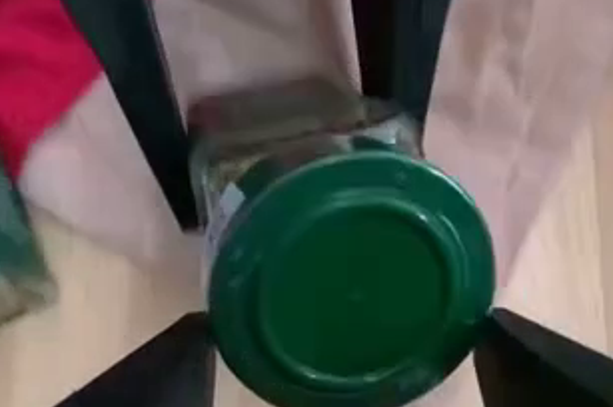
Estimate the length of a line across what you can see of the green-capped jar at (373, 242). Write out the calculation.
True size: about 4.1 cm
Edge pixels: (207, 263), (487, 229)
Apparent size = sqrt((487 - 207)^2 + (263 - 229)^2) = 282 px
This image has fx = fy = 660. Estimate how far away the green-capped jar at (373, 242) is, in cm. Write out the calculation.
Depth = focal length * true size / apparent size = 660 * 4.1 / 282 = 9.6 cm
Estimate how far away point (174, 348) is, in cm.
8.9
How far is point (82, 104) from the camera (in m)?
0.279
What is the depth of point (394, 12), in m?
0.130
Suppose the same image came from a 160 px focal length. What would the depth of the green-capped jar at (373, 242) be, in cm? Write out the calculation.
Depth = focal length * true size / apparent size = 160 * 4.1 / 282 = 2.3 cm
